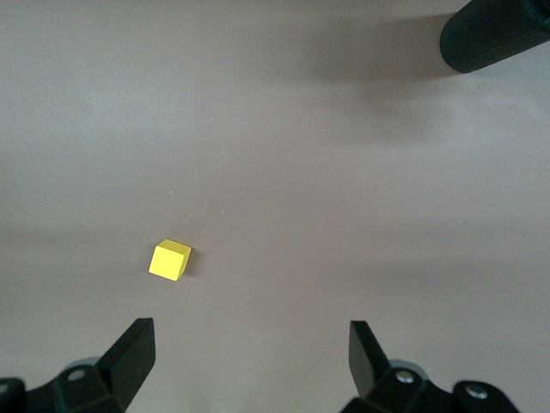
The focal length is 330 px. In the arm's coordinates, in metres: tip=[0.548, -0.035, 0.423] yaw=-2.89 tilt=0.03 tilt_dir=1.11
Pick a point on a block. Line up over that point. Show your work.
Block: pixel (169, 259)
Going straight down, the gripper lands at: (274, 207)
Error right in the picture ≈ -0.174 m
Error up in the picture ≈ -0.079 m
Picture right, in the arm's axes = (cos(yaw), sin(yaw)) = (cos(-2.89), sin(-2.89)) = (-0.969, -0.249)
Picture up, in the arm's axes = (-sin(yaw), cos(yaw)) = (0.249, -0.969)
Move = error right × picture right + error up × picture up = -0.174 × (-0.969, -0.249) + (-0.079) × (0.249, -0.969) = (0.149, 0.120) m
Target = tip + move = (0.548, -0.035) + (0.149, 0.120) = (0.697, 0.085) m
Length of the move = √(0.149² + 0.120²) = 0.191 m
Lined up before moving (within 0.02 m)? 0.191 ≥ 0.02, so no
